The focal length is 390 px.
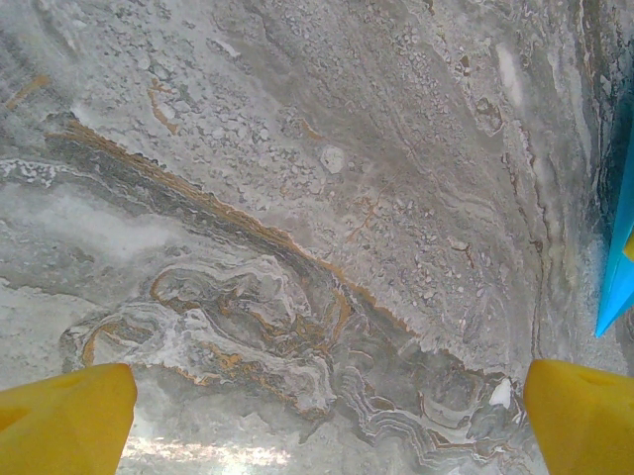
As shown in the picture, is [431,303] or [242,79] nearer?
[242,79]

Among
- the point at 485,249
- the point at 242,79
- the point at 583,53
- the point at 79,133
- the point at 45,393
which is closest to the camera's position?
the point at 45,393

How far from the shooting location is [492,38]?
187 mm

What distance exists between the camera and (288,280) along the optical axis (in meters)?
0.15

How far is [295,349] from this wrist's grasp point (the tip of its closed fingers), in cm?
6.3

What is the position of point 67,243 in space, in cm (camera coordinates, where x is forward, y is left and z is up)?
(11.1, 7.3, -0.2)

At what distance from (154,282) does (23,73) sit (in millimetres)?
67

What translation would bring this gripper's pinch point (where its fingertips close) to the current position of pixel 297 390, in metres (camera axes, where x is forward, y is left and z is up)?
(0.064, 0.011, -0.027)

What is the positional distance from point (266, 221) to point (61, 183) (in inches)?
2.48

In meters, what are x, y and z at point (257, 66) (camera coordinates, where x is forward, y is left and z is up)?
(0.131, 0.022, 0.058)

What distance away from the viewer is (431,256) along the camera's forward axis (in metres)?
0.18

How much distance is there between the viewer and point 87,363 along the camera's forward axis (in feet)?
0.38

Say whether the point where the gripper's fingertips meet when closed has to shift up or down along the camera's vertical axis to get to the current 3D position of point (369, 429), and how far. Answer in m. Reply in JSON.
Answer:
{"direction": "down", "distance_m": 0.054}

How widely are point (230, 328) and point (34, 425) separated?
0.08m

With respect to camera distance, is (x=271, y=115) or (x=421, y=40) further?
(x=421, y=40)

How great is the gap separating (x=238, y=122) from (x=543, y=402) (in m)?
0.12

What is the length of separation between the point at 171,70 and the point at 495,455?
26.6cm

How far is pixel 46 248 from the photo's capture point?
4.26 inches

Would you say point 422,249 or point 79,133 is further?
point 422,249

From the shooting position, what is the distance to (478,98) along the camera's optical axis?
0.615 feet

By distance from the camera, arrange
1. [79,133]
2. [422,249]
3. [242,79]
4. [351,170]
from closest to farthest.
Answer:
[79,133] < [242,79] < [351,170] < [422,249]

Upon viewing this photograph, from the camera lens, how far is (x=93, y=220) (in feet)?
0.37

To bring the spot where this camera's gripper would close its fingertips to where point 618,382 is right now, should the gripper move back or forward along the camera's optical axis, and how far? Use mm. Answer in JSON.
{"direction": "back", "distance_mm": 17}

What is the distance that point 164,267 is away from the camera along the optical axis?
0.12m

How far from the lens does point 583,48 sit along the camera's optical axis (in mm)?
226

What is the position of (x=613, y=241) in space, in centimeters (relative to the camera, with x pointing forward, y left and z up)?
(26.1, -19.8, -0.3)

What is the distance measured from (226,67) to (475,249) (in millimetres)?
146
